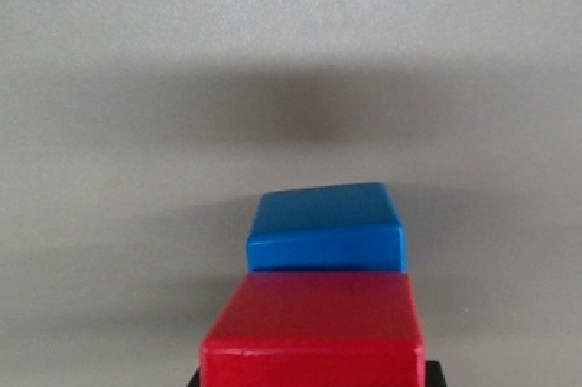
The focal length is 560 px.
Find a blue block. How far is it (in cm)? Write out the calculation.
Position in the image: (334, 227)
Edges: (252, 226), (402, 228)
Size in pixels = √((402 − 252)² + (228 − 226)²) = 150 px
True size ≈ 4.9 cm
Depth = focal length × true size / size in pixels = 560 × 4.9 / 150 = 18.3 cm
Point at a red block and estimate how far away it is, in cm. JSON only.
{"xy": [315, 360], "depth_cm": 12.4}
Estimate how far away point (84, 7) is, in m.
0.194
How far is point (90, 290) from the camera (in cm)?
22.2
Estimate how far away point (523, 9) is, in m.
0.205
